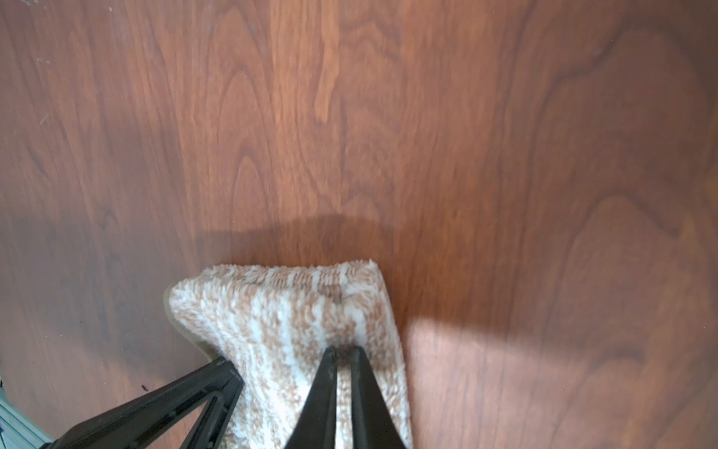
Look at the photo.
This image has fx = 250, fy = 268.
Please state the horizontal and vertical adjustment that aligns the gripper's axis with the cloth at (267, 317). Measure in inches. 1.5 inches left, then 0.1 inches up
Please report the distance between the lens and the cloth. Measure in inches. About 4.4 inches
